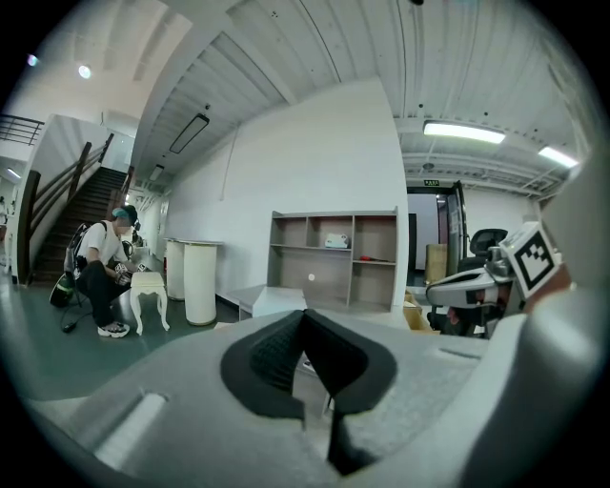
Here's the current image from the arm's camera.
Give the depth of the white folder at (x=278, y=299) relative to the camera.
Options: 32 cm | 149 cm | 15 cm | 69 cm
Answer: 69 cm
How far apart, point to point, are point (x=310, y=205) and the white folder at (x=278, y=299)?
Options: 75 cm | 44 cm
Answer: 75 cm
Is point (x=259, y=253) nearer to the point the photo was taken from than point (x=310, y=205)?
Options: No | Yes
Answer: No
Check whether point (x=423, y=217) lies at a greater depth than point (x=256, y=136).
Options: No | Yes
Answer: Yes
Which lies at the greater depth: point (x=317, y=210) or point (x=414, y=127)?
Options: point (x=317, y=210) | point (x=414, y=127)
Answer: point (x=414, y=127)
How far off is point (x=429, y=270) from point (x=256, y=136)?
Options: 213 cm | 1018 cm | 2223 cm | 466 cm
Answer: 466 cm
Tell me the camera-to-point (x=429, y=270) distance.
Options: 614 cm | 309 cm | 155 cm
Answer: 309 cm
